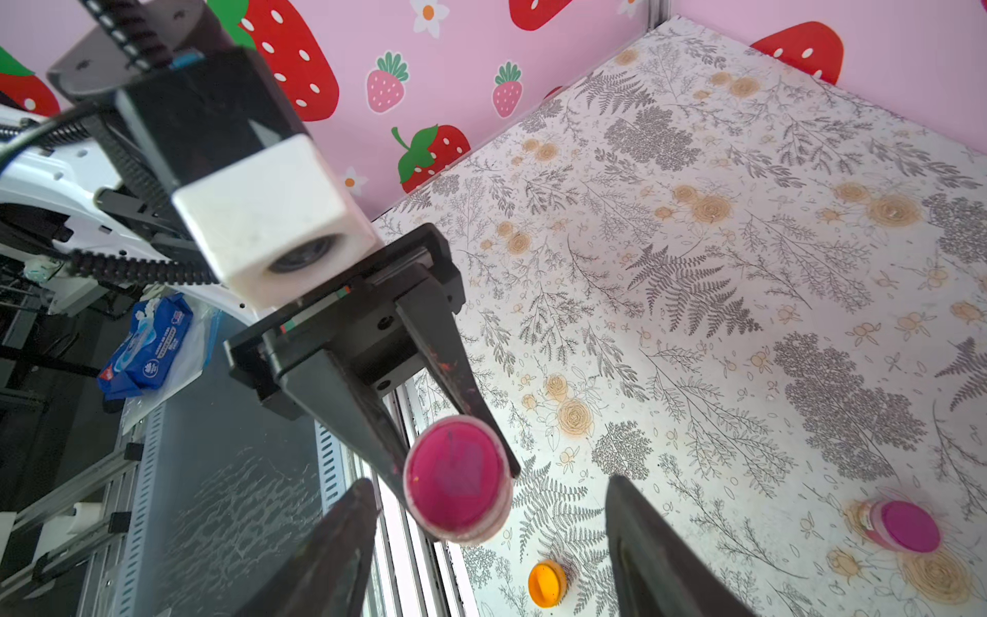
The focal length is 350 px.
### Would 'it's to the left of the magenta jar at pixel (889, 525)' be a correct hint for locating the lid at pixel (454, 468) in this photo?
yes

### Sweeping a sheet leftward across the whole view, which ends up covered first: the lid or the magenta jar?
the magenta jar

